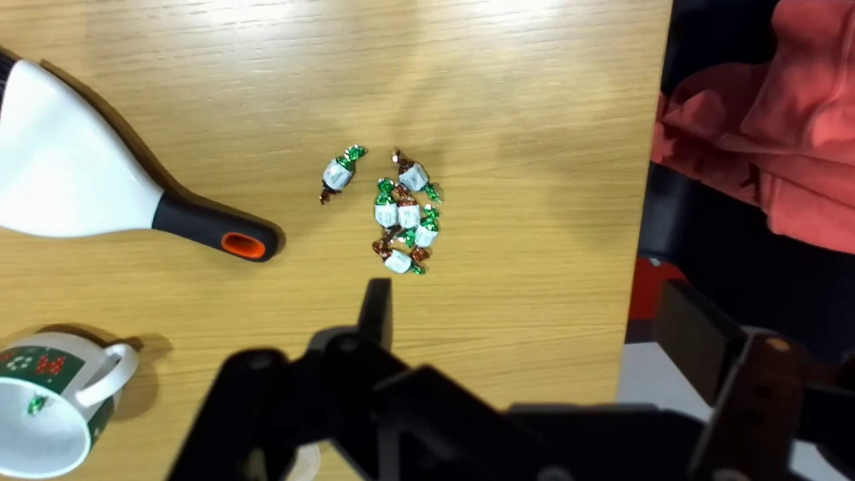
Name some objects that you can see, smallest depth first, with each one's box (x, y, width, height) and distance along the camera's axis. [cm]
white dustpan brush: [0, 53, 281, 209]; 38.9 cm
white green mug: [0, 333, 138, 146]; 42.1 cm
wrapped candy: [319, 145, 48, 59]; 42.6 cm
wrapped candy: [392, 148, 50, 54]; 43.2 cm
wrapped candy: [375, 178, 23, 50]; 44.3 cm
wrapped candy: [393, 184, 28, 45]; 45.0 cm
wrapped candy: [413, 204, 27, 44]; 45.8 cm
wrapped candy: [372, 229, 58, 46]; 46.8 cm
wrapped candy: [27, 395, 20, 21]; 47.7 cm
red cloth: [651, 0, 204, 254]; 55.1 cm

